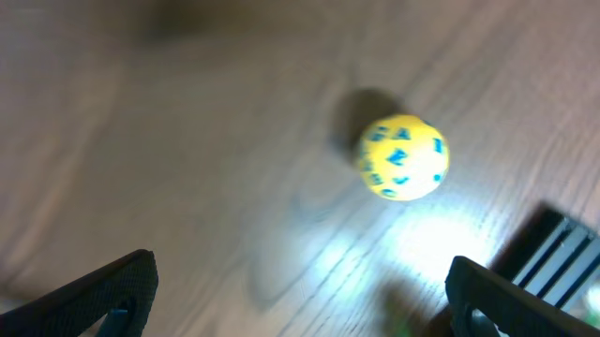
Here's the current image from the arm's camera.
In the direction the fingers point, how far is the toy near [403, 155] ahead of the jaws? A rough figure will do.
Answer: ~120 mm.
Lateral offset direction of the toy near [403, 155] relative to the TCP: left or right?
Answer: Right.
